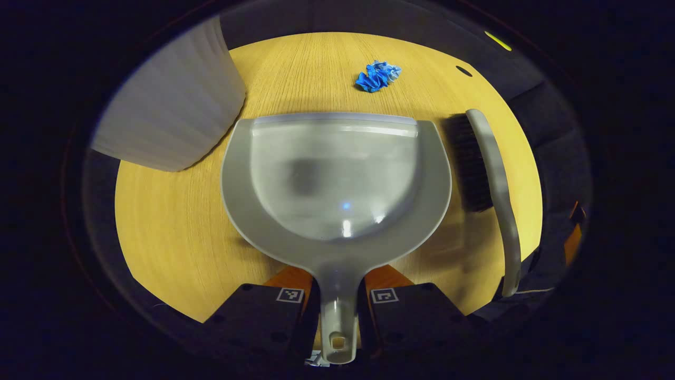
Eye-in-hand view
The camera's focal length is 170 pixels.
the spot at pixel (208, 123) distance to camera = 12 cm
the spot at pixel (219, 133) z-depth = 15 cm
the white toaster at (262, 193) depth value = white toaster not found
